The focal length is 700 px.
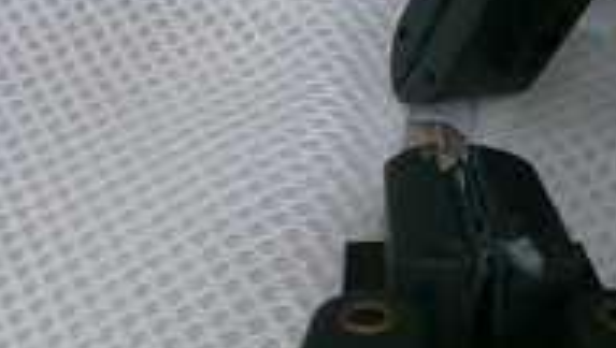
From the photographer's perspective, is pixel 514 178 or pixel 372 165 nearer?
pixel 514 178

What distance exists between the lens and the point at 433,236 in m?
0.08

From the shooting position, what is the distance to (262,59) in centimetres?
14.5

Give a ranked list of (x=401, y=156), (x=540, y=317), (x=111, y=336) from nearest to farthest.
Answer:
1. (x=540, y=317)
2. (x=401, y=156)
3. (x=111, y=336)

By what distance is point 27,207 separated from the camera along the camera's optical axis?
13.8 centimetres

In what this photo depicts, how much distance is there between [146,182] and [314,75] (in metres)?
0.04

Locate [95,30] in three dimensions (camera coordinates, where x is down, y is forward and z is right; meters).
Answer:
(-0.030, 0.151, -0.043)

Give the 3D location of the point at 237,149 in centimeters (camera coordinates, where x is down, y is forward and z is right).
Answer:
(-0.5, 13.8, -1.3)

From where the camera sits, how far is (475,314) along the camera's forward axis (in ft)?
0.26

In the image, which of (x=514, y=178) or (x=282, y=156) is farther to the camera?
(x=282, y=156)

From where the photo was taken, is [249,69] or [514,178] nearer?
[514,178]

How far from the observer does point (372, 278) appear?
86 millimetres

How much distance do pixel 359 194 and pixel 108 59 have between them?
60 mm

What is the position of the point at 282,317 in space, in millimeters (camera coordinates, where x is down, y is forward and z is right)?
(25, 125, -4)

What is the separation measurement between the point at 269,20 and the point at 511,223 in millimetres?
86

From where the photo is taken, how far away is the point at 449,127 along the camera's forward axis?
13.4 centimetres

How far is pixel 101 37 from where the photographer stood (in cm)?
15.0

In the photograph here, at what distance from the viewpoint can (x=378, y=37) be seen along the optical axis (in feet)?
0.47

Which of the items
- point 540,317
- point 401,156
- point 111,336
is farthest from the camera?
point 111,336

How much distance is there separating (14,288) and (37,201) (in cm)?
1.6

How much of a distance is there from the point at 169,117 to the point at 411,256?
78 mm

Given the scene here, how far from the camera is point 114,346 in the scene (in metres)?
0.13
